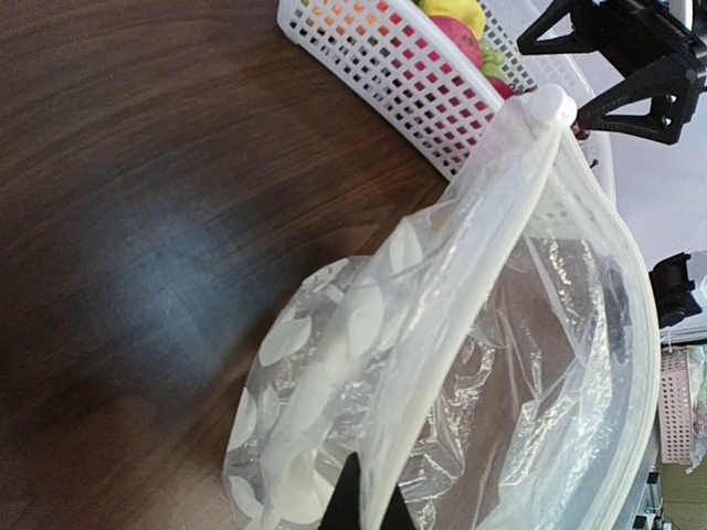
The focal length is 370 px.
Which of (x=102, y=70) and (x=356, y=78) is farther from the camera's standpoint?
(x=356, y=78)

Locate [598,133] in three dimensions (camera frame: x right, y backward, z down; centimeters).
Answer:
(26.2, -33.6, -15.9)

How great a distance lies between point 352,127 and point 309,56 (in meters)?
0.068

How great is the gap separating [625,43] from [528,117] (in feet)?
0.633

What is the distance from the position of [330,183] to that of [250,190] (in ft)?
0.185

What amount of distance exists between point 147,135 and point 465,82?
0.603 feet

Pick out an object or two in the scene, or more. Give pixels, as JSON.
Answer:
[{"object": "zip strip", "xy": [464, 277]}]

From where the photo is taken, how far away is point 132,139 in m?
0.167

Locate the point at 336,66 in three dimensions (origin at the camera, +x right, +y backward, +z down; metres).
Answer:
(-0.019, -0.240, -0.151)

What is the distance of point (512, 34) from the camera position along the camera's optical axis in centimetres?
33.6

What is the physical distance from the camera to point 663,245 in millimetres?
569

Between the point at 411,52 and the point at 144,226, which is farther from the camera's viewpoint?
the point at 411,52

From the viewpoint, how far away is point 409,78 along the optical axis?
215mm

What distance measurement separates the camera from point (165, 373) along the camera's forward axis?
0.160 meters

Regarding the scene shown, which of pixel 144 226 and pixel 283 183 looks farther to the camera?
pixel 283 183

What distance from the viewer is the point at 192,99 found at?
19.2 centimetres

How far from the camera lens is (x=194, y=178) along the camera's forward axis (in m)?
0.186

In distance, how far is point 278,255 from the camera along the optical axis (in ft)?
0.681
